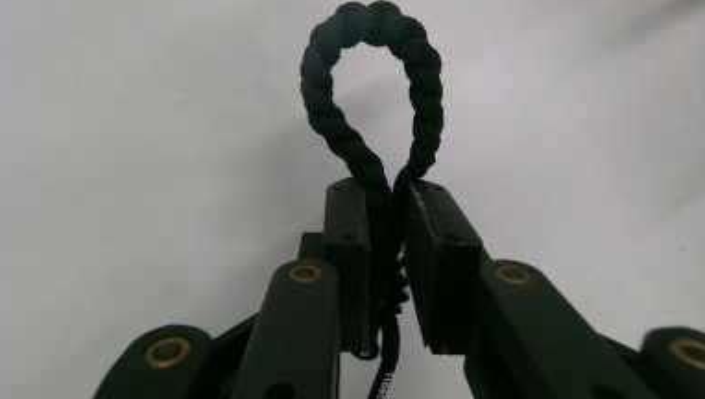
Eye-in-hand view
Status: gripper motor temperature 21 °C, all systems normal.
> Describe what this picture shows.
A dark two-jawed gripper holds a looped piece of twisted cord in front of a plain, pale surface.
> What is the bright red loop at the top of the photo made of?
The loop isn't red; it is black and looks like twisted rope or cord.
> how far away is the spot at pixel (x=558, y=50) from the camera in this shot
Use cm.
15.3
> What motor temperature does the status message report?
The status message reports a gripper motor temperature of 21 °C.
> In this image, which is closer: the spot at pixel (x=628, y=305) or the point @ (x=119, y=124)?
point @ (x=119, y=124)
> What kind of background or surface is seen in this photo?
It is a plain, pale grey or white surface with soft shadows.
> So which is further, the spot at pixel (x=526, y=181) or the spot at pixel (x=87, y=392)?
spot at pixel (x=526, y=181)
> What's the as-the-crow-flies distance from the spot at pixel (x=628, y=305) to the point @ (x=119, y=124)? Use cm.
19.9
